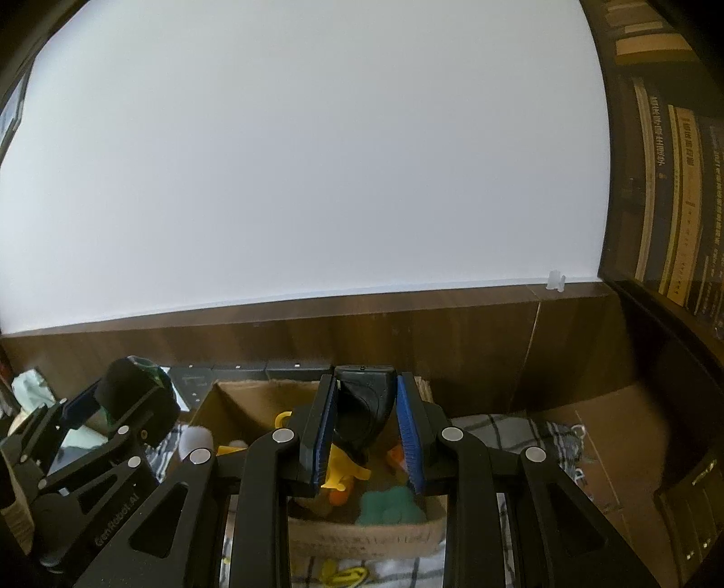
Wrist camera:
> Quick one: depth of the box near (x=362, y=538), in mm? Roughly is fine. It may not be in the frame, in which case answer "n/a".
150 millimetres
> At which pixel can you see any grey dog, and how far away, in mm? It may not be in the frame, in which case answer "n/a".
n/a
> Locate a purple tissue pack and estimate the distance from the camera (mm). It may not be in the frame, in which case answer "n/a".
n/a
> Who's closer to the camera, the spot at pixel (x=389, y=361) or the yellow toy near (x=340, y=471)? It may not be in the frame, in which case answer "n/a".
The yellow toy near (x=340, y=471)
